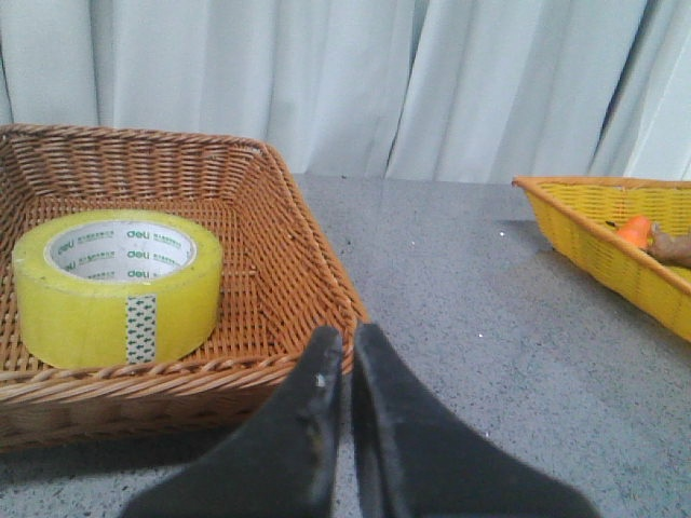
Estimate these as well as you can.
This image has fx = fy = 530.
Looking at the brown wicker basket located at column 303, row 248 and the yellow tape roll located at column 116, row 286, the camera sits closer to the yellow tape roll.
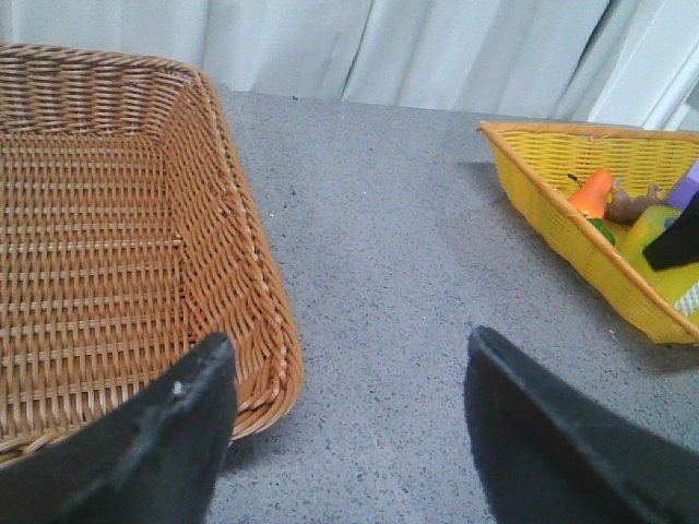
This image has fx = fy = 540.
Looking at the spot at pixel column 35, row 408 and the yellow basket located at column 568, row 234, the camera sits closer to the spot at pixel column 35, row 408.
